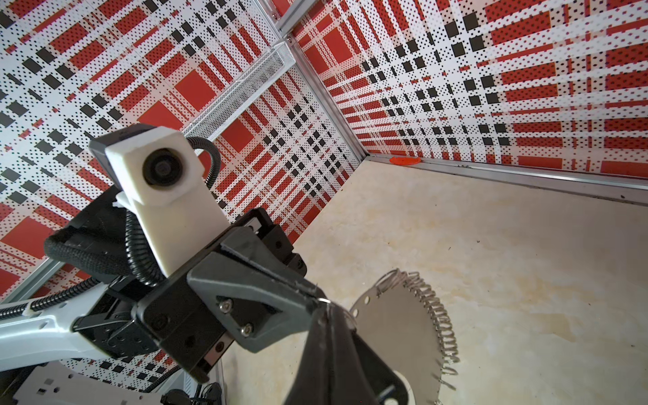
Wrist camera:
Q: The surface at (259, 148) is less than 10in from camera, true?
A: no
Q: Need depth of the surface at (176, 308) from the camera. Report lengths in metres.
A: around 0.130m
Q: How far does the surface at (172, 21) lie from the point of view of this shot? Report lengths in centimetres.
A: around 55.0cm
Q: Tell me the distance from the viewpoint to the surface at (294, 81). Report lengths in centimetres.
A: around 71.8cm
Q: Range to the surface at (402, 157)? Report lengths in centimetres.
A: around 73.6cm
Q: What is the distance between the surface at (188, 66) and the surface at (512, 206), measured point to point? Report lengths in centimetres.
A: around 78.5cm
